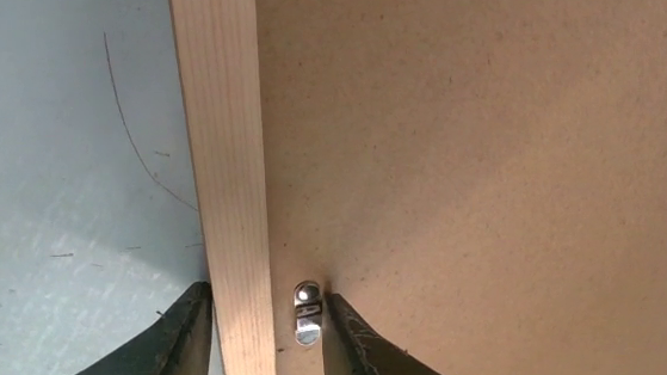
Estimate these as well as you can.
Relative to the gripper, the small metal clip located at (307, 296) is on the right.
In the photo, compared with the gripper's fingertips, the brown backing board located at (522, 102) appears higher.
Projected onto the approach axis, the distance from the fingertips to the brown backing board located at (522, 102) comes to 2.6 cm.
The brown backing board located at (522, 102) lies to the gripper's right.
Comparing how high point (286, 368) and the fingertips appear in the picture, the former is lower.
